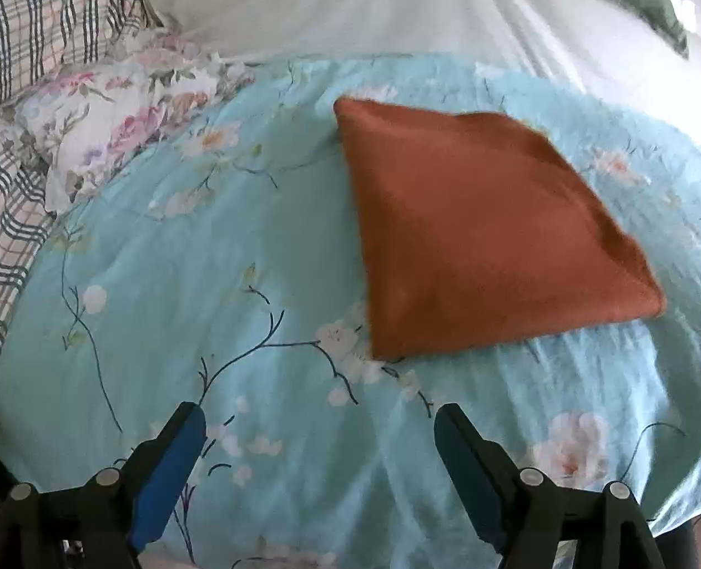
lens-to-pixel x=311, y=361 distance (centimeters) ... 20.3
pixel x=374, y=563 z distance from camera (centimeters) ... 13.0
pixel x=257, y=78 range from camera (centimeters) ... 55.1
